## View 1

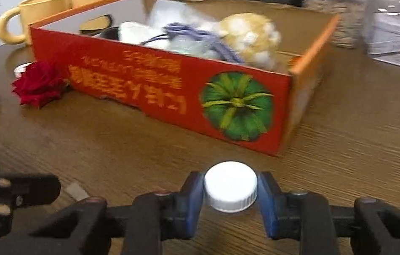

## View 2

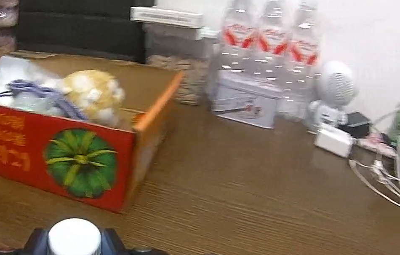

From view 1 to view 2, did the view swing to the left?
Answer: No.
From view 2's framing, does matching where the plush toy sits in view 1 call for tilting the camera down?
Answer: Yes.
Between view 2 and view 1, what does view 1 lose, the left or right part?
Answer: Right.
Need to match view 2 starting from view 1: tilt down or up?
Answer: Up.
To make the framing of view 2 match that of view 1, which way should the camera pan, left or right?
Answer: Left.
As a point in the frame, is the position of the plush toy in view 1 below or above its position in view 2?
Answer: Above.
